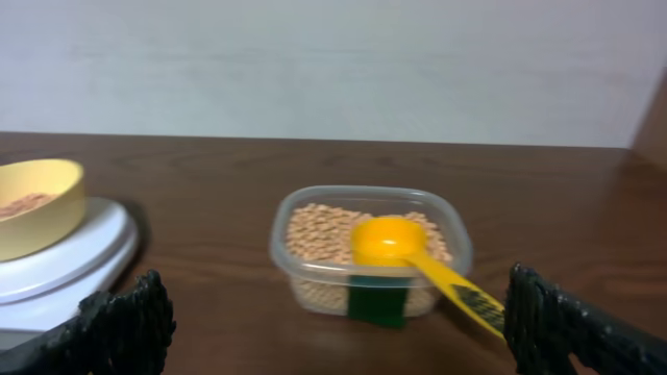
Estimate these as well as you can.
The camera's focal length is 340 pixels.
Exercise: find the lateral displacement from the fingertips to the scale near (52, 277). In mm, please.
=> left 229 millimeters
With respect to the gripper, is the yellow scoop near (388, 238) located on the left or on the right?
=> right
hmm, the pale yellow bowl near (33, 229)... left of my hand or right?
=> left
What's the camera depth reading for the scale near (52, 277), in mm?
=> 276 millimeters
